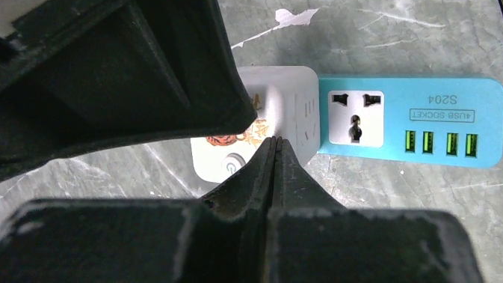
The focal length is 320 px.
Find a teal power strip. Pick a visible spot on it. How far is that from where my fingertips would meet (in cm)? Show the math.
Where the fingertips would meet: pixel (278, 143), depth: about 14.9 cm
Teal power strip: pixel (433, 122), depth: about 17.8 cm
Ahead = object depth - fingertip depth = 17.8 - 14.9 = 2.9 cm
Right of the fingertips: about 8.5 cm
Down from the fingertips: about -0.8 cm
Distance = sqrt(ahead^2 + right^2 + down^2) = sqrt(2.9^2 + 8.5^2 + (-0.8)^2) = 9.0 cm
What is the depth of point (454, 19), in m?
0.193
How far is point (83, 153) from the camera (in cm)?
8.6
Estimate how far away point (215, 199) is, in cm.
7.8
